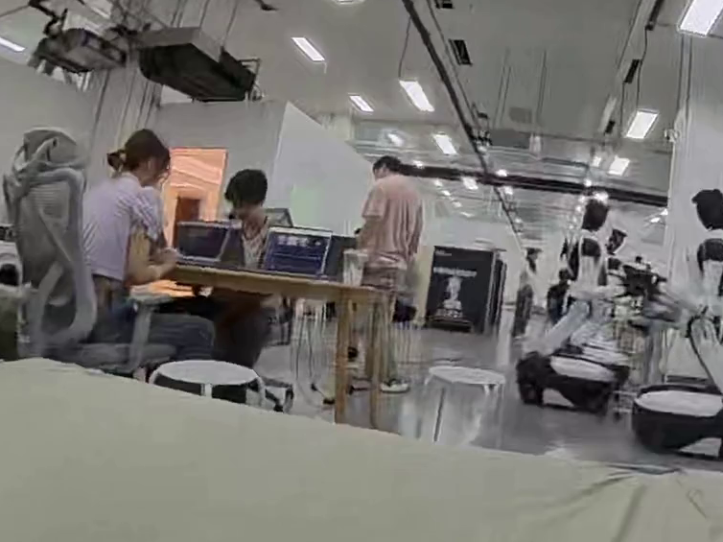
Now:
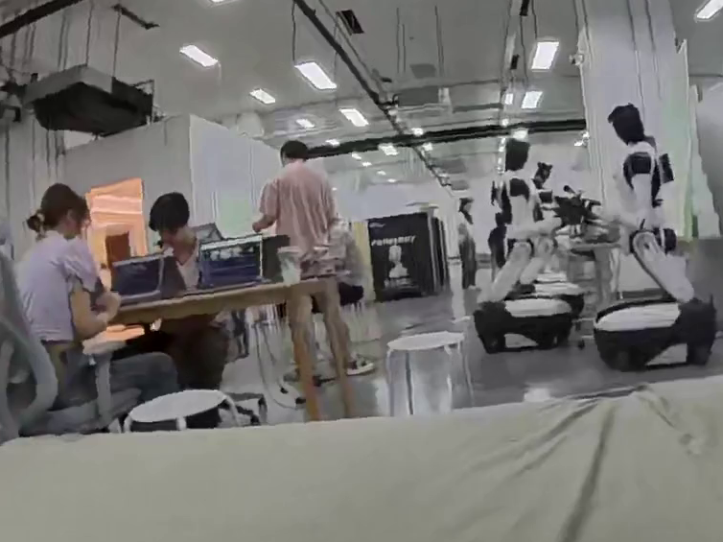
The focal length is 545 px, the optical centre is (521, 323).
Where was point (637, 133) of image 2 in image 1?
[717, 220]
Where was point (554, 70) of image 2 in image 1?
[646, 142]
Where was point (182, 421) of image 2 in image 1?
[209, 388]
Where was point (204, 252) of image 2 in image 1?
[272, 234]
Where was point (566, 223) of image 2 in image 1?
[628, 294]
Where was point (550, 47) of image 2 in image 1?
[648, 118]
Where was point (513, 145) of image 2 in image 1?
[593, 206]
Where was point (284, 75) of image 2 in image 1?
[386, 87]
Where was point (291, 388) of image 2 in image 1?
[321, 386]
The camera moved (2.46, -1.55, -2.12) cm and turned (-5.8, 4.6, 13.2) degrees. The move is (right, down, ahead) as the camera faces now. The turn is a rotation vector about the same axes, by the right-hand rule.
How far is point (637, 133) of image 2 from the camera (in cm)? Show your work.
Match in image 1: (717, 220)
Lens distortion: too large to triangulate
Depth by eye ~ 303.5 cm
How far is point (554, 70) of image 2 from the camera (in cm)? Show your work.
Match in image 1: (646, 142)
Lens distortion: too large to triangulate
Depth by eye ~ 730.1 cm
